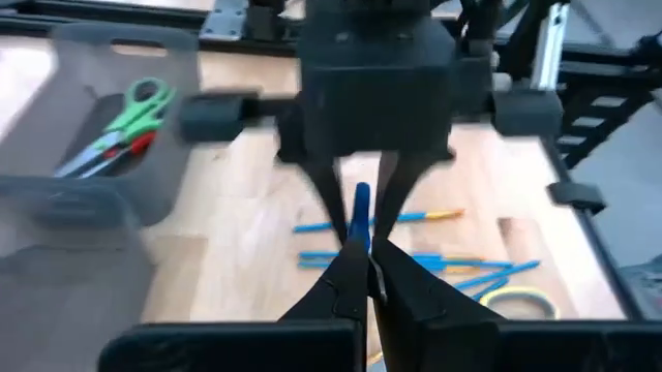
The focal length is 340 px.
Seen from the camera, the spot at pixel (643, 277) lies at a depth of 491 mm.
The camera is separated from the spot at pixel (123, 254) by 281 mm.
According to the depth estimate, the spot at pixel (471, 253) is 314 mm from the camera.
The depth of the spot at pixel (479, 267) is 305 mm.
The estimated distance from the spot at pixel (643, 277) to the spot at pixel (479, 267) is 379 mm.
